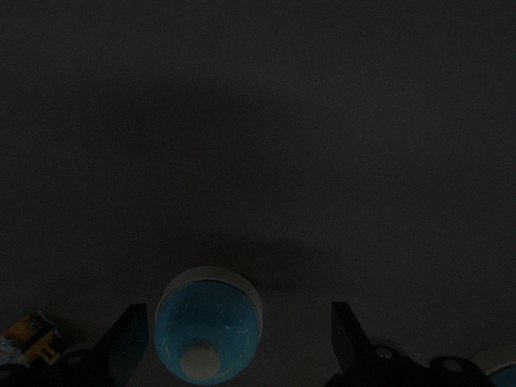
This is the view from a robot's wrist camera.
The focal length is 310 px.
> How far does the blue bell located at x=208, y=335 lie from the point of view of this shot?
6.1 inches
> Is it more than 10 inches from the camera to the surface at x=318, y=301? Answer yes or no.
No
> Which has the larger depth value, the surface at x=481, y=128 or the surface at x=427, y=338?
The surface at x=427, y=338
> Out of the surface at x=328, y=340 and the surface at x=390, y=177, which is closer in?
The surface at x=390, y=177
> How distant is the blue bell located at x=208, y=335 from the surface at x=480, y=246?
6.3 inches
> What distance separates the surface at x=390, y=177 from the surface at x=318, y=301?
3.4 inches
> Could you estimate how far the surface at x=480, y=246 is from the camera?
7.1 inches
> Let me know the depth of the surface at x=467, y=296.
7.4 inches
